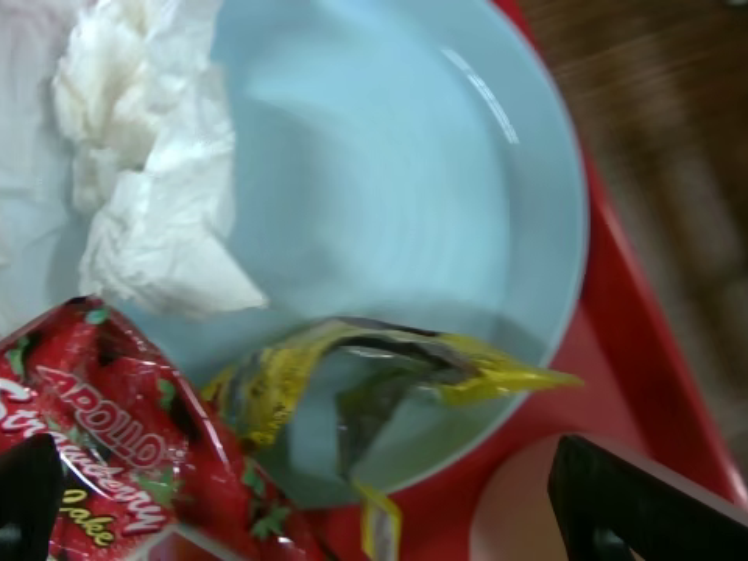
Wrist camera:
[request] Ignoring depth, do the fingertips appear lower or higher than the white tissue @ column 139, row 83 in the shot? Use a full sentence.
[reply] In the shot, the fingertips appear lower than the white tissue @ column 139, row 83.
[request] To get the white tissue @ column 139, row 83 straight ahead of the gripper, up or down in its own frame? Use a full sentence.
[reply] In the gripper's own frame, pointing straight at the white tissue @ column 139, row 83 requires the gripper to move up.
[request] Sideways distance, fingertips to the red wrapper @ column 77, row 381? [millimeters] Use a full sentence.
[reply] Compared with the fingertips, the red wrapper @ column 77, row 381 sits off to the side by 51 mm left.
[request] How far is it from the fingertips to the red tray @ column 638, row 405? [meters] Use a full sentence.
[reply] The distance from the fingertips to the red tray @ column 638, row 405 is 0.143 m.
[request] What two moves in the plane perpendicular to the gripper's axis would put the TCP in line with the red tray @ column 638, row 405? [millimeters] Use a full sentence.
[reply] In the tool frame, pointing the fingers straight at the red tray @ column 638, row 405 calls for a shift of 116 mm right and 45 mm down.
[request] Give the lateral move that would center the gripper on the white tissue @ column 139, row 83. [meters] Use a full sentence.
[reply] The lateral shift required before the jaws line up with the white tissue @ column 139, row 83 is 0.048 m left.
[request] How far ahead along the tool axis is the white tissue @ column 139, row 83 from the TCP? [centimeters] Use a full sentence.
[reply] The axial distance from the jaws to the white tissue @ column 139, row 83 is 8.3 cm.
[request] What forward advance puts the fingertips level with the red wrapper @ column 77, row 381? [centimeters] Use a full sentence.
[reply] Along where the gripper points, the separation between its tips and the red wrapper @ column 77, row 381 is 2.0 cm.
